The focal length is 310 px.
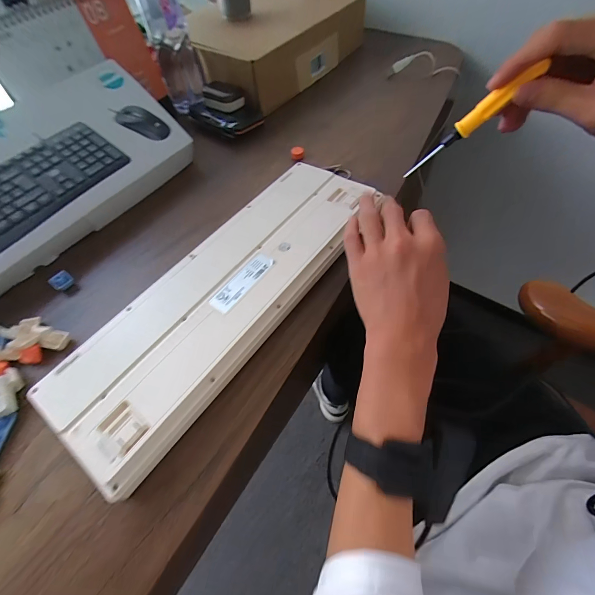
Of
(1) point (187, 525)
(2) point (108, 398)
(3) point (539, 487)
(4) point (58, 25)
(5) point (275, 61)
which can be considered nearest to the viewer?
(1) point (187, 525)

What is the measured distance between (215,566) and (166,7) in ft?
3.805

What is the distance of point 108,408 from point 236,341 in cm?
12.0

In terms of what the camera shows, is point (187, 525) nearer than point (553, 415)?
Yes

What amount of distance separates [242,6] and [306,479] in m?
1.148

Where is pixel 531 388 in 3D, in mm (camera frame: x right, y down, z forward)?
(330, 129, 439)

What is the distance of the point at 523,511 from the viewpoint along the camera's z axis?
1.048ft

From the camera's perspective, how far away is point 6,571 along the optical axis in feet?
0.754

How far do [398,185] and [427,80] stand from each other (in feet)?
0.892

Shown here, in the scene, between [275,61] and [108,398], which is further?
[275,61]

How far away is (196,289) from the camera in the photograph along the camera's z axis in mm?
338

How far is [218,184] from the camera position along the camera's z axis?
48.0 centimetres

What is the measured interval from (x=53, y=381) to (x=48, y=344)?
52 mm

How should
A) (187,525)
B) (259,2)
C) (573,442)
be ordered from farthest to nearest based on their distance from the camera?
(259,2)
(573,442)
(187,525)

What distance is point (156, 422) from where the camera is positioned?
0.256 meters

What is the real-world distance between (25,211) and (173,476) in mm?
341

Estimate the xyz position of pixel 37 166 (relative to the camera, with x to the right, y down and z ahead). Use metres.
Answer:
(-0.312, -0.157, 0.373)

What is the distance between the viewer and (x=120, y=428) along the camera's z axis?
0.255 metres

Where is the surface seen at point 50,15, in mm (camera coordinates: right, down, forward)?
(-316, -362, 400)

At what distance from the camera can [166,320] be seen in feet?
1.043

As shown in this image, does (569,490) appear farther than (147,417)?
Yes

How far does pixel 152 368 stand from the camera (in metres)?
0.285

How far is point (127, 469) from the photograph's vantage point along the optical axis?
242 mm
